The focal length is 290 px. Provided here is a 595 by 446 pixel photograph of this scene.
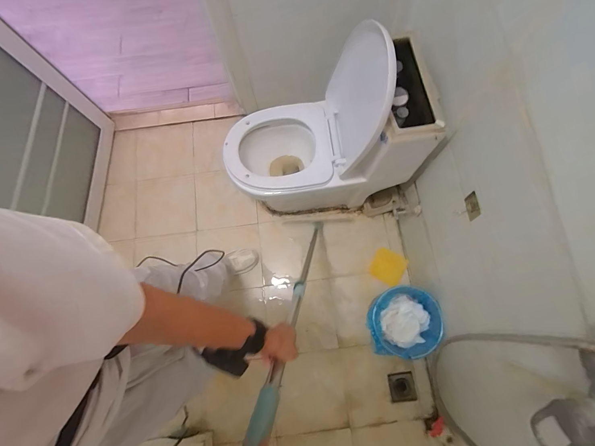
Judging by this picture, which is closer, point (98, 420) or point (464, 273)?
point (98, 420)

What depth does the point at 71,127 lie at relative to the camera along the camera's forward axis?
1302mm

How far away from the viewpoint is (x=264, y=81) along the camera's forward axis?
1587 millimetres

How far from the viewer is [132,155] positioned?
1.48m

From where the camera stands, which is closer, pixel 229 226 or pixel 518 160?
pixel 518 160

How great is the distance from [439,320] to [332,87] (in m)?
0.90

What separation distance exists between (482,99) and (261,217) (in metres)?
1.01

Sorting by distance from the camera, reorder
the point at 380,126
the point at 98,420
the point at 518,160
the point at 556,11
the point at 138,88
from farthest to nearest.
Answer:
the point at 138,88 → the point at 518,160 → the point at 556,11 → the point at 380,126 → the point at 98,420

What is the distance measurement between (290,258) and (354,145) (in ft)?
1.87

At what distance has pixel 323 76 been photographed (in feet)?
4.74

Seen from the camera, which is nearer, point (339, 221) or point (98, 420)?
point (98, 420)

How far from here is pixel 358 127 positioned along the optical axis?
3.479 feet

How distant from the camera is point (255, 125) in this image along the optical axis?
108.8cm

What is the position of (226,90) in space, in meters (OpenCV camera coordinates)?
(-0.394, -0.741, 1.644)

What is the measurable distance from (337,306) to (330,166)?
62.9cm

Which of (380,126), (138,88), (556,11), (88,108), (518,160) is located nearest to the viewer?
(380,126)

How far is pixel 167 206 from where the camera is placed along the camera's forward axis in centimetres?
142.4

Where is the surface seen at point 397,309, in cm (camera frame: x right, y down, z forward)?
(37.4, 32.5, 110.2)

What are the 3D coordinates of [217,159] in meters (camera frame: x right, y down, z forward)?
(-0.400, -0.321, 1.481)

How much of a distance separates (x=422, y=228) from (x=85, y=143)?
1.58 metres

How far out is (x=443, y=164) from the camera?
1.26 metres

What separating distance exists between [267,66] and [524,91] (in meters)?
1.11

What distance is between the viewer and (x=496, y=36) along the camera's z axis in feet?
3.19
